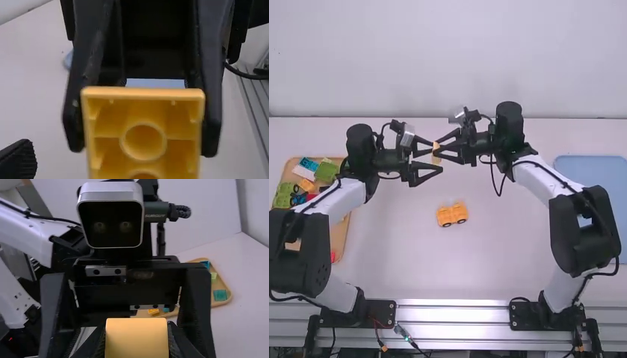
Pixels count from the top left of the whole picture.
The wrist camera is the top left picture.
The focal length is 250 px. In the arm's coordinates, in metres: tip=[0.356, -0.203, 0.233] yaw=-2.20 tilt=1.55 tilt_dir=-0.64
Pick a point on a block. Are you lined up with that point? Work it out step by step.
Block: at (144, 151)
Going straight down, the gripper lands at: (156, 152)
Error right in the image ≈ -0.011 m
Error up in the image ≈ -0.023 m
Image right, in the arm's axes = (cos(yaw), sin(yaw)) = (cos(-2.20), sin(-2.20)) = (-0.589, -0.808)
Image up, in the arm's axes = (-sin(yaw), cos(yaw)) = (0.808, -0.589)
Move = error right · image right + error up · image up = -0.011 · (-0.589, -0.808) + (-0.023) · (0.808, -0.589) = (-0.012, 0.022) m
Target = tip + move = (0.356, -0.203) + (-0.012, 0.022) = (0.344, -0.181) m
Length of the move = √((-0.012)² + 0.022²) = 0.025 m
Lined up (within 0.02 m)? 0.025 ≥ 0.02, so no
